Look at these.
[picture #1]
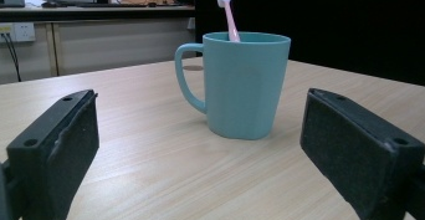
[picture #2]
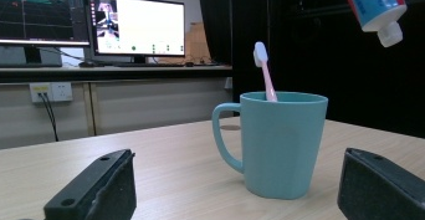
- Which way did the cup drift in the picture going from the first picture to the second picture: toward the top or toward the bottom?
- toward the bottom
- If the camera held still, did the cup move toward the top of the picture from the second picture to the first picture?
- yes
